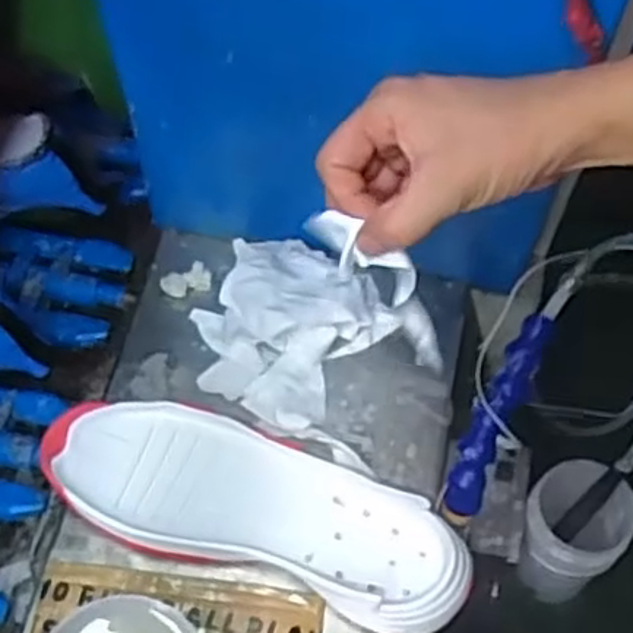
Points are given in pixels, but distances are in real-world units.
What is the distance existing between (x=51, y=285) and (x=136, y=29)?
266mm

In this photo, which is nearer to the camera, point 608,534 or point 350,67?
point 350,67

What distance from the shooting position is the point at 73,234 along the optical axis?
79.3 cm

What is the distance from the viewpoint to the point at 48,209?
78.2cm

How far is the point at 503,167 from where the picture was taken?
44.5 cm

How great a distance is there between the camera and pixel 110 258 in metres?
0.779

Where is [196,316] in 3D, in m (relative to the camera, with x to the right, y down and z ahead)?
(-0.090, 0.000, 0.709)

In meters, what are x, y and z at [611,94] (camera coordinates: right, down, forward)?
(0.132, -0.100, 0.434)

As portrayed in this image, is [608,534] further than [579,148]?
Yes

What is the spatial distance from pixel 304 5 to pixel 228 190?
0.609 feet

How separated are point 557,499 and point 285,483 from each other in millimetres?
222

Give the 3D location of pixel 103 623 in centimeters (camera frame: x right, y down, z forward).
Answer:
(-12.1, 17.4, 53.0)

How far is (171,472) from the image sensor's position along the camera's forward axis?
621mm

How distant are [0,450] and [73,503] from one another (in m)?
0.118

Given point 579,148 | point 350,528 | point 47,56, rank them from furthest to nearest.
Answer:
point 47,56, point 350,528, point 579,148

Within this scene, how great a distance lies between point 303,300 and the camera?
68.1 cm

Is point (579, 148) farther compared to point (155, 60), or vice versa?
point (155, 60)

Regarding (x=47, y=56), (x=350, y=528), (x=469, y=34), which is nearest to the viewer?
(x=469, y=34)

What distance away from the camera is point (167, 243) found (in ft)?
2.460

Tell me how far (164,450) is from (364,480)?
134 millimetres

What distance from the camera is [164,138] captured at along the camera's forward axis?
653mm

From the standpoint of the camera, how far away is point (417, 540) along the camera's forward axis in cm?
59.4

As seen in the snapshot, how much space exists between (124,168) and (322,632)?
449 millimetres
